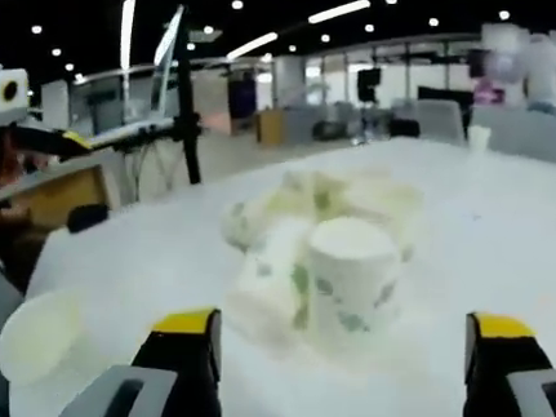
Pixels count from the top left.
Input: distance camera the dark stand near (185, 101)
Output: 66.1 cm
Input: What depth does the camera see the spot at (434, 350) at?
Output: 15.0 cm
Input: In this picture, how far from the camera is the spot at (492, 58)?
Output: 181.6 cm
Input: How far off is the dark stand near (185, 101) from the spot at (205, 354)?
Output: 70.1 cm
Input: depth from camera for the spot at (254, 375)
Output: 16.1 cm
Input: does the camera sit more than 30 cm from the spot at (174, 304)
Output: No
